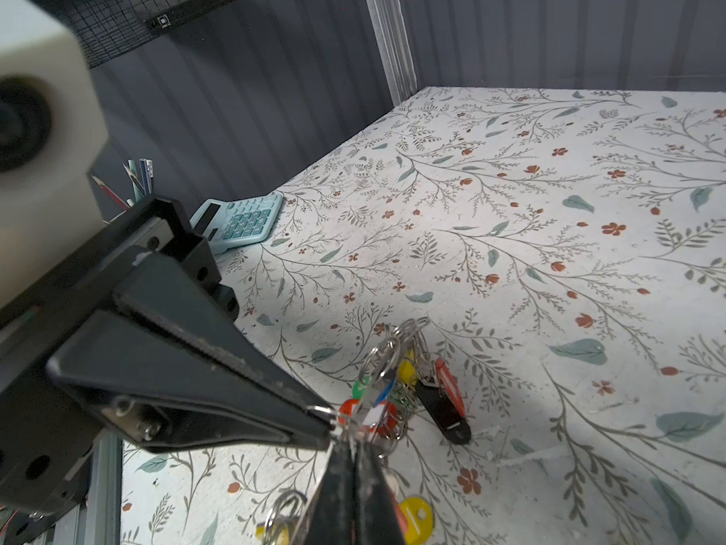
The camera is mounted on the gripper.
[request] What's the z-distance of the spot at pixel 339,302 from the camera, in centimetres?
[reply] 35.2 cm
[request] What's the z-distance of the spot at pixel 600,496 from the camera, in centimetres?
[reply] 17.7 cm
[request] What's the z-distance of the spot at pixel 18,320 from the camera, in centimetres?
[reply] 9.3 cm
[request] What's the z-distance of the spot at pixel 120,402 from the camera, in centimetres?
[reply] 10.2 cm
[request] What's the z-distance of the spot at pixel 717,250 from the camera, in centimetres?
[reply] 24.7 cm
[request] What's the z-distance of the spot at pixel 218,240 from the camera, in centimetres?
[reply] 50.9 cm
